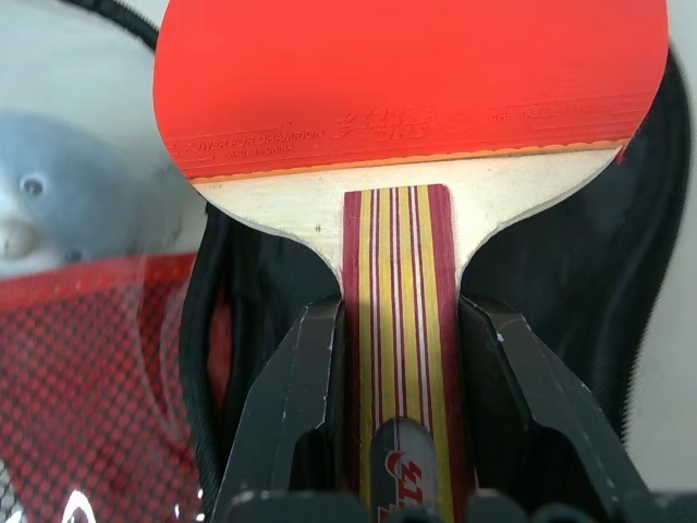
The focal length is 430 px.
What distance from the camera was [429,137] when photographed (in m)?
0.11

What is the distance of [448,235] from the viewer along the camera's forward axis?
9.4 centimetres

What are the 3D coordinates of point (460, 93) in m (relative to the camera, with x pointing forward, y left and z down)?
(0.107, -0.029, -0.042)

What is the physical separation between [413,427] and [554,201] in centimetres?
6.4

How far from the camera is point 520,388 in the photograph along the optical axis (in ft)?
0.20

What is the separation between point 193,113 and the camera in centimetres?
11.7

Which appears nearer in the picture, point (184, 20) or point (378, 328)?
point (378, 328)

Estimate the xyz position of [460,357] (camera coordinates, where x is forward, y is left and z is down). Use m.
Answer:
(0.083, -0.022, 0.019)

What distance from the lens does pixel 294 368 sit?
0.220ft

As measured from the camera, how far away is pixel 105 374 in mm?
142

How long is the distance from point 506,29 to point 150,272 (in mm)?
138

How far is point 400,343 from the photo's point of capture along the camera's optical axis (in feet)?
0.27

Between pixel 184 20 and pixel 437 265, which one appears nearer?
pixel 437 265

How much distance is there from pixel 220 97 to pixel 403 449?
98 mm

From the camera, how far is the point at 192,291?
0.16 meters

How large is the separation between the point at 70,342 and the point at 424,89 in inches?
5.39

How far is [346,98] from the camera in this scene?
111 mm

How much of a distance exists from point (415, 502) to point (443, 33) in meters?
0.11

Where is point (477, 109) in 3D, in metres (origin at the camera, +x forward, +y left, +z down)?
(0.106, -0.033, -0.037)

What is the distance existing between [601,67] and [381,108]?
0.178 ft
